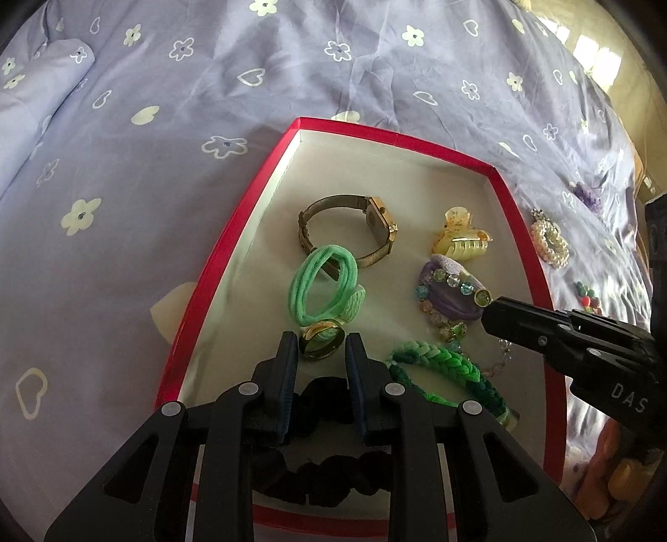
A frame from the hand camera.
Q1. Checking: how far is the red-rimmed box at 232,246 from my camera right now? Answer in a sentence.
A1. It's roughly 5.4 inches from the lens.

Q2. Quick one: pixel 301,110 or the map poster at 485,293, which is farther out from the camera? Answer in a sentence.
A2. This image doesn't seem to have a map poster in it.

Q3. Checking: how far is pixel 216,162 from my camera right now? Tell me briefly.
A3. Estimated at 7.2 inches.

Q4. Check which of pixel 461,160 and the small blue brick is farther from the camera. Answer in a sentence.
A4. I can't find the small blue brick in this picture.

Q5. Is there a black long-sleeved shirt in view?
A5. No

